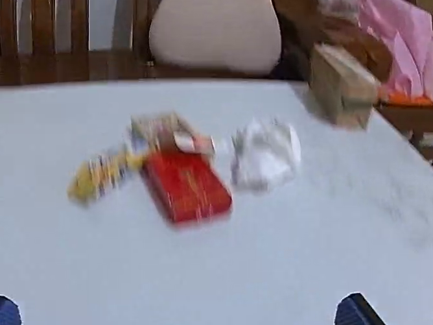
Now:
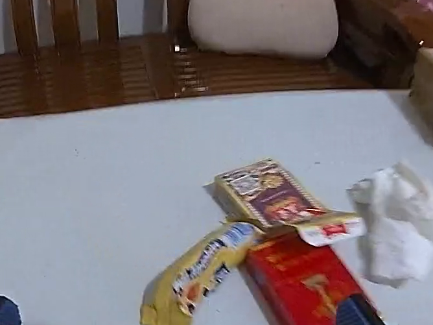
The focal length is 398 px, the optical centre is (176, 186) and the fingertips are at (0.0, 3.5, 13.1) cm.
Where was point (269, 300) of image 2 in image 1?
[156, 188]
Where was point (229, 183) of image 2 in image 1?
[140, 122]
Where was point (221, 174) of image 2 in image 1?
[136, 117]
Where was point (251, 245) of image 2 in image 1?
[147, 156]
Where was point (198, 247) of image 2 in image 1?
[110, 151]
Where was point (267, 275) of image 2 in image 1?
[155, 172]
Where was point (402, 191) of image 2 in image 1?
[266, 131]
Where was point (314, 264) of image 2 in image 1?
[187, 164]
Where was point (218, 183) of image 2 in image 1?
[133, 123]
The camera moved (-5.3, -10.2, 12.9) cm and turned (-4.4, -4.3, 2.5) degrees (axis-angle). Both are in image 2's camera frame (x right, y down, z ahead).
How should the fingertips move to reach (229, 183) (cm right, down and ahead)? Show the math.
Match in image 1: (140, 122)
Lens distortion: small
Corrected for the turn = (140, 122) rotated by (4.4, 4.3, -2.5) degrees = (166, 92)
Parallax in y = 92 - 183 = -91 px
Pixels from centre = 92 - 186 = -94 px
Depth = (focal length * move down - pixels from centre * move ahead) / parallax = (398 * (-10.2) - (-94) * 12.9) / (-91) = (-4059.6 - (-1212.6)) / (-91) = -2847 / (-91) = 31.3 cm
Right of the camera = (x - centre x) * depth / focal length = (229 - 176) * 31.3 / 398 = 4.2 cm
Down from the camera = (y - centre y) * depth / focal length = (183 - 186) * 31.3 / 398 = -0.2 cm
Offset = (right, down, depth) - fingertips = (4.2, -0.2, 31.3) - (0.0, 3.5, 13.1) = (4.2, -3.7, 18.2) cm
Between the fingers? no
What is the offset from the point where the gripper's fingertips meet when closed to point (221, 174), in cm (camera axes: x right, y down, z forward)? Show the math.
Match in image 1: (136, 117)
Lens distortion: small
Corrected for the turn = (136, 117) rotated by (4.4, 4.3, -2.5) degrees = (162, 87)
Parallax in y = 87 - 174 = -87 px
Pixels from centre = 87 - 186 = -99 px
Depth = (focal length * move down - pixels from centre * move ahead) / parallax = (398 * (-10.2) - (-99) * 12.9) / (-87) = (-4059.6 - (-1277.1)) / (-87) = -2782.5 / (-87) = 32.0 cm
Right of the camera = (x - centre x) * depth / focal length = (221 - 176) * 32.0 / 398 = 3.6 cm
Down from the camera = (y - centre y) * depth / focal length = (174 - 186) * 32.0 / 398 = -1.0 cm
Offset = (right, down, depth) - fingertips = (3.6, -1.0, 32.0) - (0.0, 3.5, 13.1) = (3.6, -4.5, 18.9) cm
Between the fingers? no
